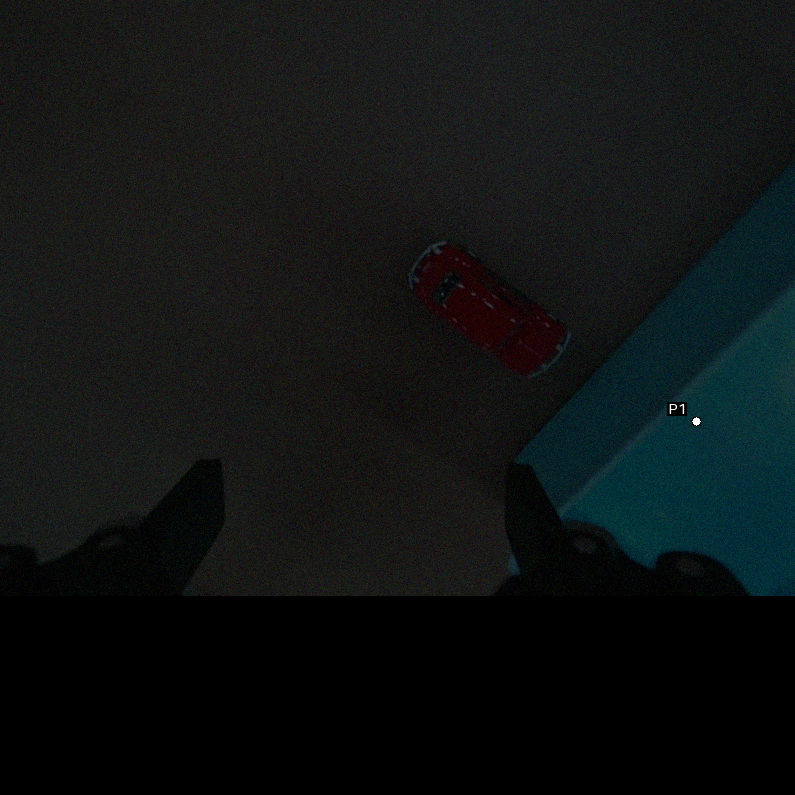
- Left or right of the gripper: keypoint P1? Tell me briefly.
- Right, that's it.
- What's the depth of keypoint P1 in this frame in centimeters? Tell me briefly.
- Roughly 33.8 centimeters from the viewpoint.
